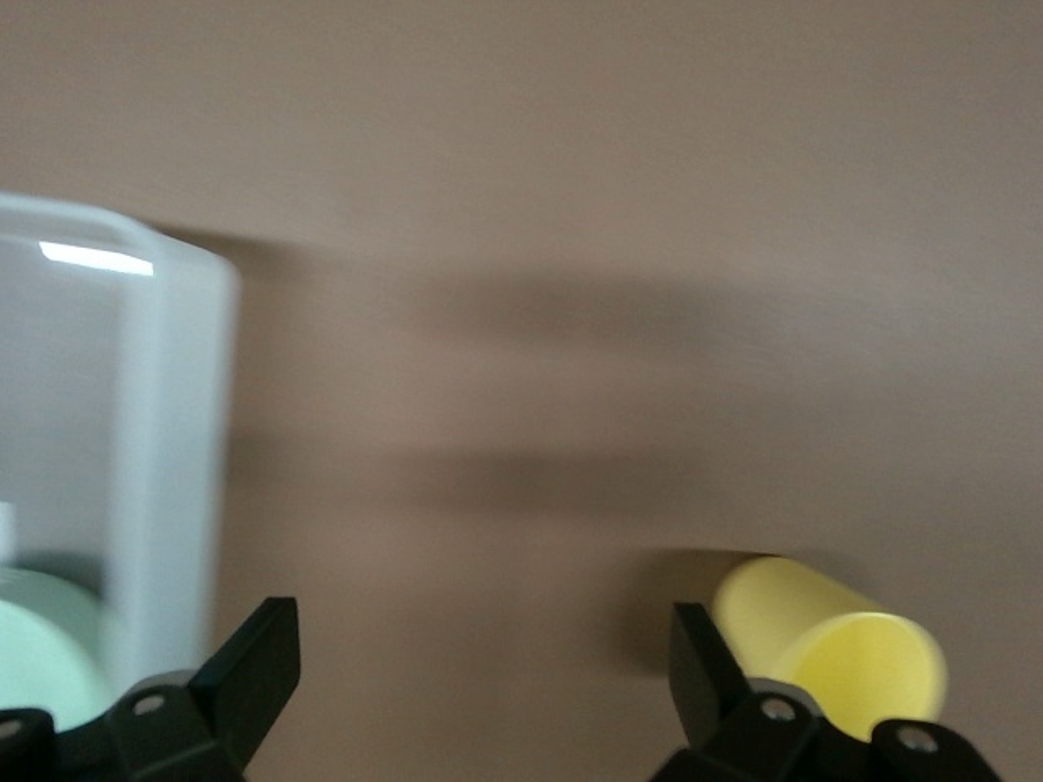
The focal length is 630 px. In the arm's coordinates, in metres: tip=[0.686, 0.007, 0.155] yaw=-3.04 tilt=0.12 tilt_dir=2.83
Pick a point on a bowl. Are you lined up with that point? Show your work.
Bowl: pixel (49, 644)
Spot straight below the gripper: (471, 481)
Gap right in the picture ≈ -0.191 m
Gap up in the picture ≈ -0.059 m
Picture right, in the arm's axes = (cos(yaw), sin(yaw)) = (cos(-3.04), sin(-3.04)) = (-0.995, -0.101)
Picture up, in the arm's axes = (-sin(yaw), cos(yaw)) = (0.101, -0.995)
Move = gap right · picture right + gap up · picture up = -0.191 · (-0.995, -0.101) + (-0.059) · (0.101, -0.995) = (0.184, 0.078) m
Target = tip + move = (0.686, 0.007) + (0.184, 0.078) = (0.870, 0.085) m
Length of the move = √(0.184² + 0.078²) = 0.200 m
Lined up (within 0.02 m)? 0.200 ≥ 0.02, so no
